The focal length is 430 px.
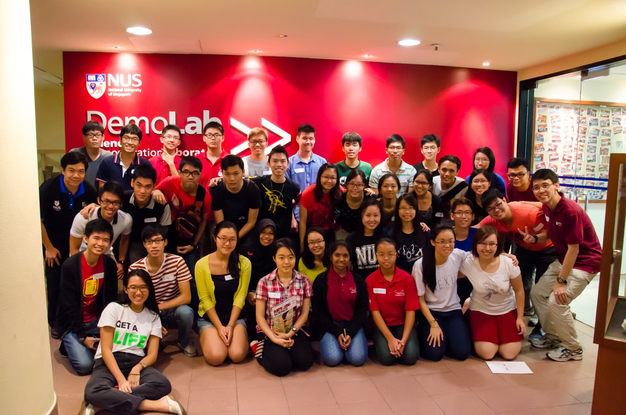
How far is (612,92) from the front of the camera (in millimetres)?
5500

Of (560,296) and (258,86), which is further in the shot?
(258,86)

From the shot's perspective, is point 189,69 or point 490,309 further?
point 189,69

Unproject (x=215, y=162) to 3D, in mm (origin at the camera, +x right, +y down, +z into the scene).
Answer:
(-1130, -520, 5004)

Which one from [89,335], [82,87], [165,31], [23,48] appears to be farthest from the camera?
[82,87]

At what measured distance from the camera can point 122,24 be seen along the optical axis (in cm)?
445

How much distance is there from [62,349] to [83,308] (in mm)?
372

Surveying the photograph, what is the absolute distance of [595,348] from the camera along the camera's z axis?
12.9ft

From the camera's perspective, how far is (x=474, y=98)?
6.51 metres

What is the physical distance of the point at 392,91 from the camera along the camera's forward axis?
6.21 m

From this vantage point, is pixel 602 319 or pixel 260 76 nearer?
pixel 602 319

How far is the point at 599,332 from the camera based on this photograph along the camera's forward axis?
248 cm

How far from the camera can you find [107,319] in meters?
3.01

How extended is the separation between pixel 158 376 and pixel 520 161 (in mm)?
3875

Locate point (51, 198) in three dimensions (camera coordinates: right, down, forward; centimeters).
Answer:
(-233, -8, 385)

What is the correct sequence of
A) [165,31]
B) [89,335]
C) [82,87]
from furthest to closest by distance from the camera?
1. [82,87]
2. [165,31]
3. [89,335]

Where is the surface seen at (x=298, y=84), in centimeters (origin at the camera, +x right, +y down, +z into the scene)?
(-20, -169, 593)

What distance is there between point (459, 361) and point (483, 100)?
4.35m

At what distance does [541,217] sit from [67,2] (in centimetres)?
466

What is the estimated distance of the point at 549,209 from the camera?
12.0ft

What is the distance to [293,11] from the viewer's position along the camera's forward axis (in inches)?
159

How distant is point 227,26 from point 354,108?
2.25 metres

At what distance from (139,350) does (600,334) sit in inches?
118
